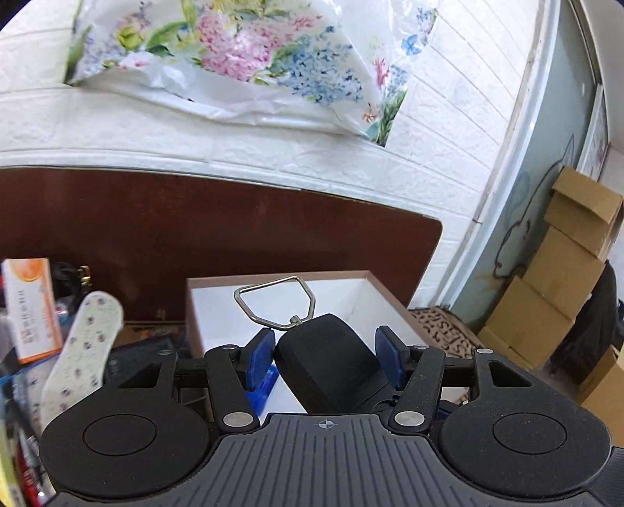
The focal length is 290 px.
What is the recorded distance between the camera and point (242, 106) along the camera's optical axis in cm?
29.6

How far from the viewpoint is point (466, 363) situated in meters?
0.092

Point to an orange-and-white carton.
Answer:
(31, 307)

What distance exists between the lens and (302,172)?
42.3 cm

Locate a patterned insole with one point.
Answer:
(78,351)

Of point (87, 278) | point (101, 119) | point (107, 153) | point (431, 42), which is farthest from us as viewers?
point (431, 42)

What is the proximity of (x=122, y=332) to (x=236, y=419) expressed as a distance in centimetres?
36.0

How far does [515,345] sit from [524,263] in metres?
0.399

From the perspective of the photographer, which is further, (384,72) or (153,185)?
(384,72)

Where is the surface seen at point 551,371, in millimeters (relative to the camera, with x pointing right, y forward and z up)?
(1578, 1451, -736)

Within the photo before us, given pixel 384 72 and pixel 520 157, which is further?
pixel 520 157

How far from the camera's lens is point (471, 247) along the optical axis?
30.96 inches

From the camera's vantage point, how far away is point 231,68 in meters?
0.258

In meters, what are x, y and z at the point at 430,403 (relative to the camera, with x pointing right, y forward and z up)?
(0.028, 0.066, -0.036)

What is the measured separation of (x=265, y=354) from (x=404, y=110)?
480 mm

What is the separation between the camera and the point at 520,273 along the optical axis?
1118 mm

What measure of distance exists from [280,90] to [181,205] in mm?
186

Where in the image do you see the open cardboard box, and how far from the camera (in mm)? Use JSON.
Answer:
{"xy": [218, 307], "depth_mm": 385}

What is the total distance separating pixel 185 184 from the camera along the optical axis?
317 millimetres

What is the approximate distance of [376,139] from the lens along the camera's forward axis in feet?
1.257
